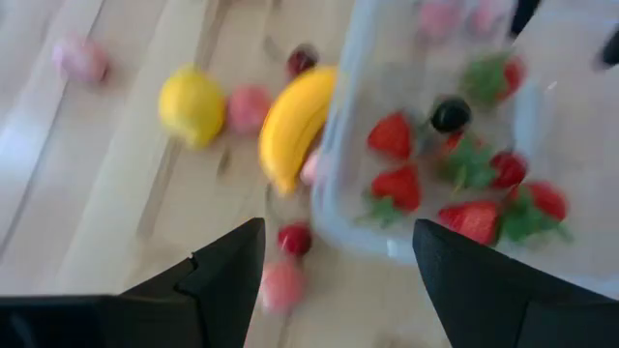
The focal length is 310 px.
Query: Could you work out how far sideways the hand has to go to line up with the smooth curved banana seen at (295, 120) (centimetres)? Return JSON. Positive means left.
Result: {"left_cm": 2.1}
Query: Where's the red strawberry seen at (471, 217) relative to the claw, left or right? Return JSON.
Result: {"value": "right"}
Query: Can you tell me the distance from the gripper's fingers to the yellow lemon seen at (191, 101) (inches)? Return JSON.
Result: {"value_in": 5.8}
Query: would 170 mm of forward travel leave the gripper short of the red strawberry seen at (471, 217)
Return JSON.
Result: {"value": false}
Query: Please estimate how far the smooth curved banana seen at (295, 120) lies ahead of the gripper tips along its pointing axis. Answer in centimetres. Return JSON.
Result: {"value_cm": 10.9}
